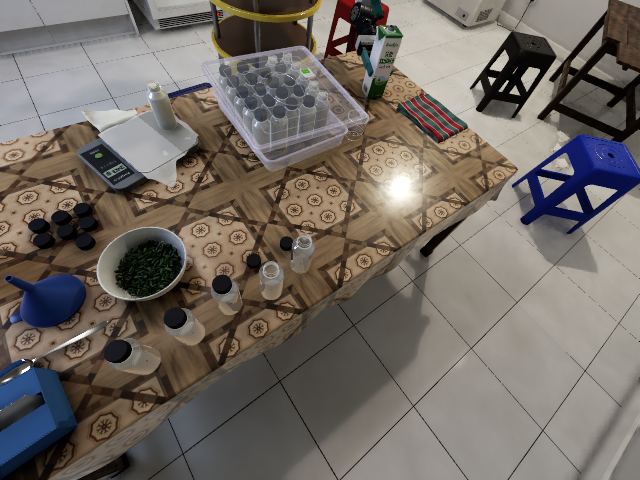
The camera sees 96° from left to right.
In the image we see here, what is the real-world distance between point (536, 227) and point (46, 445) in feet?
7.42

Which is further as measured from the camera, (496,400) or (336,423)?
(496,400)

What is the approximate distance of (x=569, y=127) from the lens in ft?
7.83

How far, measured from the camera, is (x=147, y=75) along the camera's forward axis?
199.5cm

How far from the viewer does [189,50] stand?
220.4 centimetres

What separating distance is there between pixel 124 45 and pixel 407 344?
2.78 meters

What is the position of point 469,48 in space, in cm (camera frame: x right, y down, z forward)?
(147.6, -189.1, 284.3)

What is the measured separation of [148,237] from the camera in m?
0.66

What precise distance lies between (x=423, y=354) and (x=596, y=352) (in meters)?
0.91

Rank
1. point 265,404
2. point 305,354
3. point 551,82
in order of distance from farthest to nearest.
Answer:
point 551,82 > point 305,354 > point 265,404

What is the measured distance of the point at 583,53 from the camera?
2.82 metres

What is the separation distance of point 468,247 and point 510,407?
787 millimetres

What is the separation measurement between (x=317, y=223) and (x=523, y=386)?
126.4cm

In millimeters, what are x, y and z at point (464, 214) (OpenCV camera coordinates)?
(513, -90, 1021)

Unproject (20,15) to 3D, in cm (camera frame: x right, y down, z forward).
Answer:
(-184.7, -138.5, 177.6)

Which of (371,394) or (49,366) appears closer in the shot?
(49,366)

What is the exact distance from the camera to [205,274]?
68.5 cm

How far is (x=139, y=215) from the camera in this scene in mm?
738

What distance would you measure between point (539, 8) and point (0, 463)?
14.985 ft

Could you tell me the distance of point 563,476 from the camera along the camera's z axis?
1.14 m

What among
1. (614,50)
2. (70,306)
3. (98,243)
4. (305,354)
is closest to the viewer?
(70,306)

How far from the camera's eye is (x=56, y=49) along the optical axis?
200.1cm

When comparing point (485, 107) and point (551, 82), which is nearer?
point (485, 107)
